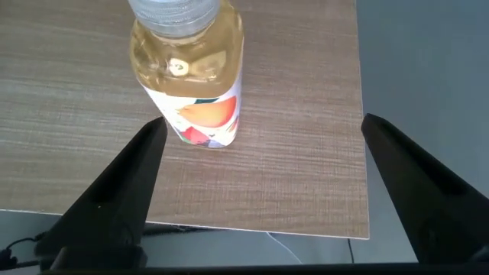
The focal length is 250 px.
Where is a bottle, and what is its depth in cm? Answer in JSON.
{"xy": [187, 38], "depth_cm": 10.8}
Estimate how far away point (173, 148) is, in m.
0.245
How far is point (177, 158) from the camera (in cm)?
24.3
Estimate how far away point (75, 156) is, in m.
0.239
